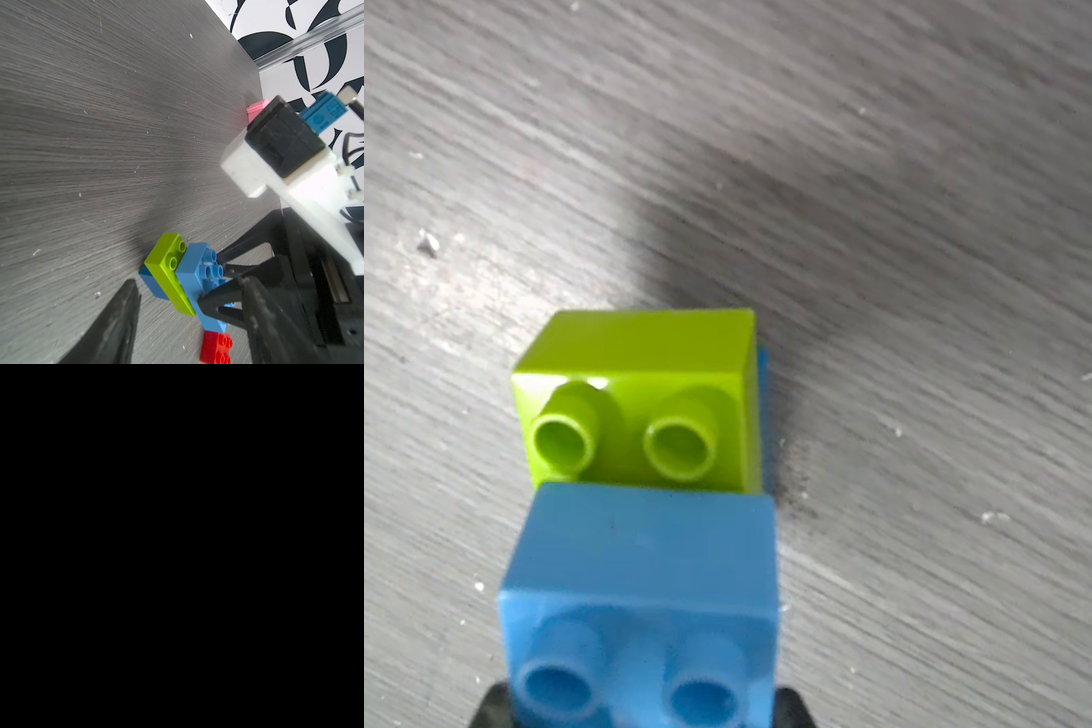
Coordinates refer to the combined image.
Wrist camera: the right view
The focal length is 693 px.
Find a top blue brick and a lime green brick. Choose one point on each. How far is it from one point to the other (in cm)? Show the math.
Top blue brick: at (640, 558), depth: about 7.8 cm
Lime green brick: at (635, 367), depth: about 8.5 cm
Gap across the image: about 2.0 cm
Depth gap = 8.5 - 7.8 = 0.7 cm
Total distance = sqrt(gap across the image^2 + depth gap^2) = sqrt(2.0^2 + 0.7^2) = 2.1 cm
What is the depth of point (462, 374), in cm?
14.4
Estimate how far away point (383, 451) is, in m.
0.157
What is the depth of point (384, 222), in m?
0.133
